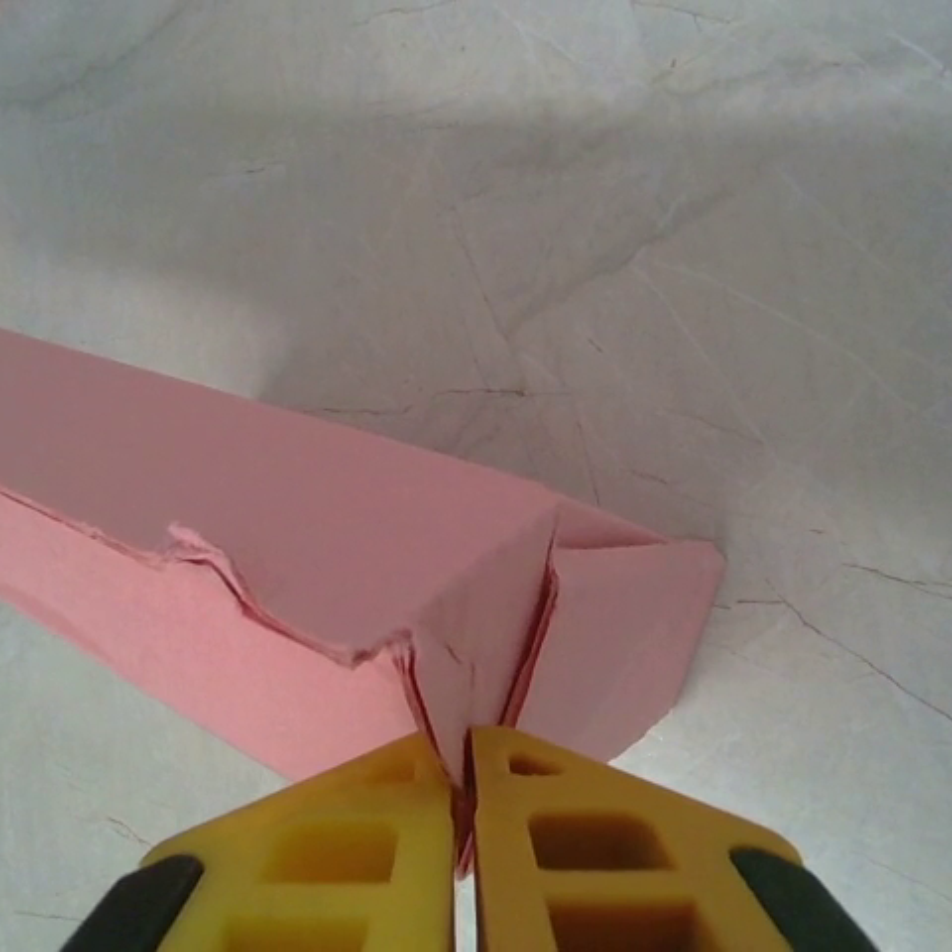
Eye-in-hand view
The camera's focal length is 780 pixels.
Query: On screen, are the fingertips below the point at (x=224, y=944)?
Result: No
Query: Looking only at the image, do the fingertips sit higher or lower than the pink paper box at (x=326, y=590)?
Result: Lower
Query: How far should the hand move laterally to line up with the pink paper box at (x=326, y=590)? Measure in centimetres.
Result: Left: 1.5 centimetres
